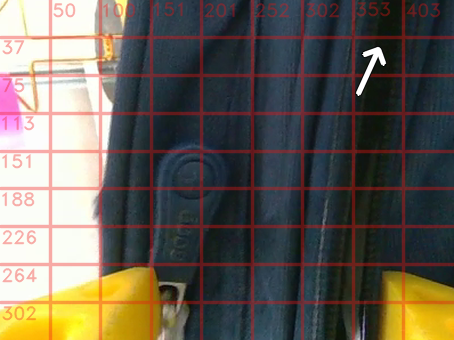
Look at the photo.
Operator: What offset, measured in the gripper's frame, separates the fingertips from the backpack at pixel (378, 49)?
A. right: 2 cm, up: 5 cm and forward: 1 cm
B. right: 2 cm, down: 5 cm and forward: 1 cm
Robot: A.
